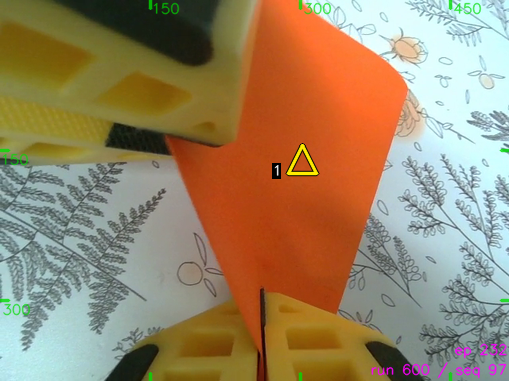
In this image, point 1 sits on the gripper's right.
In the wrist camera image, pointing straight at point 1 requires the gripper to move up.
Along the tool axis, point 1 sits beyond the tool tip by 1.8 inches.
